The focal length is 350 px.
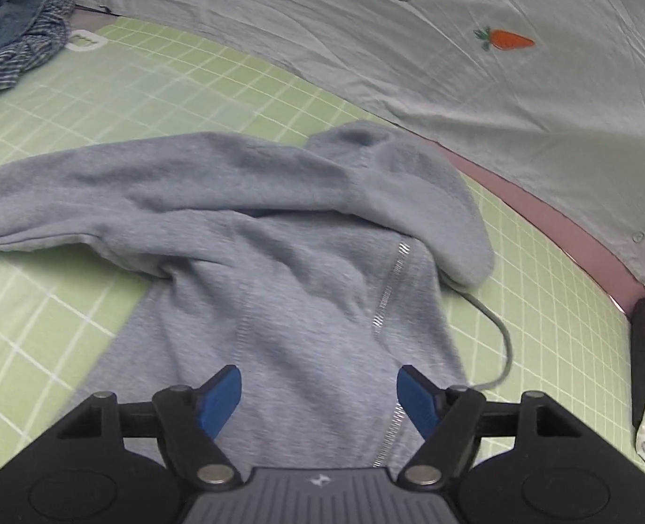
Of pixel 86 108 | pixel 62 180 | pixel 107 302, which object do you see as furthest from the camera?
pixel 86 108

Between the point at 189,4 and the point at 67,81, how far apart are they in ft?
0.76

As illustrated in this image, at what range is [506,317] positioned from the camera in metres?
0.35

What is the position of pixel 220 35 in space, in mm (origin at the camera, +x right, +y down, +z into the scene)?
(-148, -340, 427)

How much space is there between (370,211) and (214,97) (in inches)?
9.77

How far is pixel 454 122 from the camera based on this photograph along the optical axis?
0.43 m

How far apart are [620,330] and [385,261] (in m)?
0.60

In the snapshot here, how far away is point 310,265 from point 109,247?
136mm

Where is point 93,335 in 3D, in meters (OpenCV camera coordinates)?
(-0.153, 0.046, 0.195)

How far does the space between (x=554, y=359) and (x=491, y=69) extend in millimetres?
376

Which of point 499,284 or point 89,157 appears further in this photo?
point 499,284

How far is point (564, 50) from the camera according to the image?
0.972 feet

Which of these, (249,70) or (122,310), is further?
(249,70)

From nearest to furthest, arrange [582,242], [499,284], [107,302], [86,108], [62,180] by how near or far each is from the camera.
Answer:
[107,302], [62,180], [86,108], [499,284], [582,242]

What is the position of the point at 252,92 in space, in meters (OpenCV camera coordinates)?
(-0.084, -0.209, 0.389)

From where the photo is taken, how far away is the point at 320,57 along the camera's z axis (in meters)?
0.43

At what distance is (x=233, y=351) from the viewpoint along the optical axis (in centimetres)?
20.8

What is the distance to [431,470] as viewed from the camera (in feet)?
0.19

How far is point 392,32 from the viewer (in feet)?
1.25

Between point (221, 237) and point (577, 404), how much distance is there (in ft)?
1.50

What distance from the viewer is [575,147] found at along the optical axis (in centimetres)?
40.2

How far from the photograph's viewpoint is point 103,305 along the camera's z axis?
0.680ft

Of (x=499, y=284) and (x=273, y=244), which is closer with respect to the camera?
(x=273, y=244)
